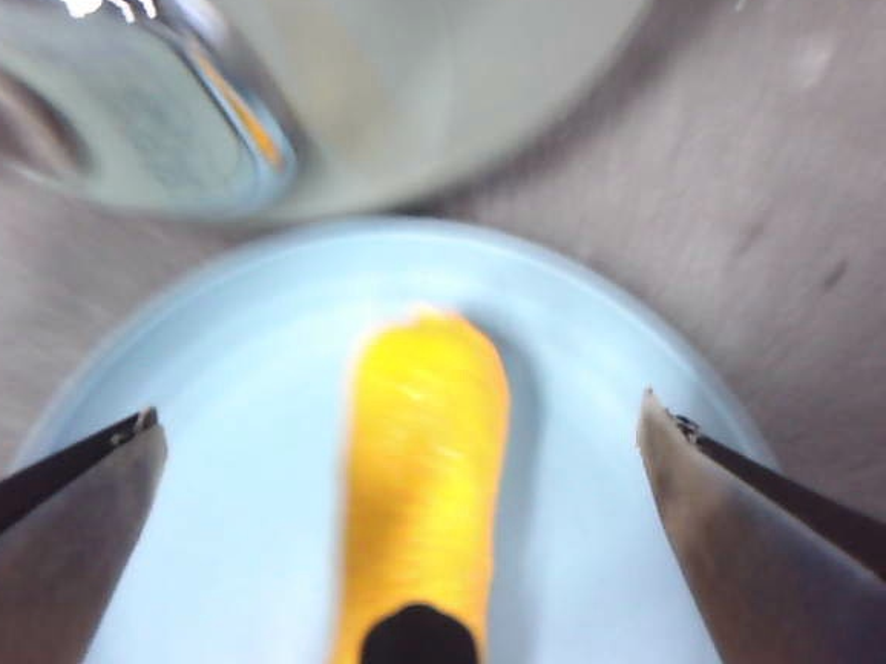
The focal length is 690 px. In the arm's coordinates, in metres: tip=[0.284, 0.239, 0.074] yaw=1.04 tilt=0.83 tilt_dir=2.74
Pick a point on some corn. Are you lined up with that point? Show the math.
Corn: pixel (425, 465)
Where the gripper would land if it went straight down: (426, 468)
Offset right in the picture ~ -0.001 m
Offset up in the picture ~ 0.001 m
Picture right, in the arm's axes = (cos(yaw), sin(yaw)) = (cos(1.04), sin(1.04)) = (0.506, 0.862)
Picture up, in the arm's axes = (-sin(yaw), cos(yaw)) = (-0.862, 0.506)
Move = offset right * picture right + offset up * picture up = -0.001 * (0.506, 0.862) + 0.001 * (-0.862, 0.506) = (-0.001, 0.000) m
New position = tip + move = (0.284, 0.239) + (-0.001, 0.000) = (0.283, 0.239) m
Distance to move = sqrt((-0.001)**2 + 0.000**2) = 0.001 m
Lined up (within 0.02 m)? 0.001 < 0.02, so yes
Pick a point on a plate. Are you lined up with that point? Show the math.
Plate: pixel (229, 390)
Where the gripper would land if it went straight down: (426, 468)
Offset right in the picture ~ -0.064 m
Offset up in the picture ~ 0.030 m
Picture right, in the arm's axes = (cos(yaw), sin(yaw)) = (cos(1.04), sin(1.04)) = (0.506, 0.862)
Picture up, in the arm's axes = (-sin(yaw), cos(yaw)) = (-0.862, 0.506)
Move = offset right * picture right + offset up * picture up = -0.064 * (0.506, 0.862) + 0.030 * (-0.862, 0.506) = (-0.058, -0.040) m
New position = tip + move = (0.284, 0.239) + (-0.058, -0.040) = (0.226, 0.199) m
Distance to move = sqrt((-0.058)**2 + (-0.040)**2) = 0.070 m
Lined up (within 0.02 m)? 0.070 >= 0.02, so no
